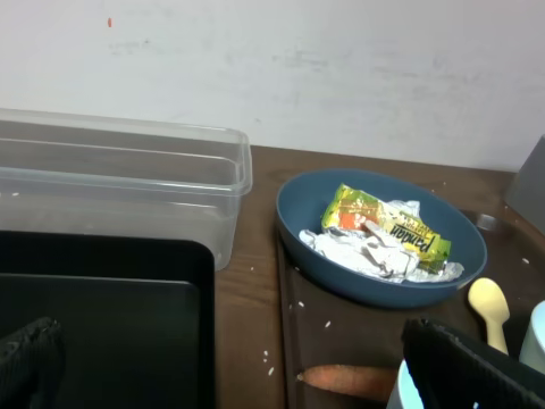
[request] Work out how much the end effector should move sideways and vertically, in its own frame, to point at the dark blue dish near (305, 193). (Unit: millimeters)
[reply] 85 right / 104 down
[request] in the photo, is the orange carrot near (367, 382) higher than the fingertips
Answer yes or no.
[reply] No
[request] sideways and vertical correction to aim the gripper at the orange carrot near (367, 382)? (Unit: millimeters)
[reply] 92 right / 145 down
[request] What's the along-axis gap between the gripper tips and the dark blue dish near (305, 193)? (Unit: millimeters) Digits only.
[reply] 318
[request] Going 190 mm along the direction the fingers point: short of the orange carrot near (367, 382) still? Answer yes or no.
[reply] No
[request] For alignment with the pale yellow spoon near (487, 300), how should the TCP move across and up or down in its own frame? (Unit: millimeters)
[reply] 234 right / 153 down
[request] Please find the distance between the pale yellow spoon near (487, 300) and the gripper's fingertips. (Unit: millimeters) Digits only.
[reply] 339
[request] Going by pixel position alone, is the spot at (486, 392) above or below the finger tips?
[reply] Below
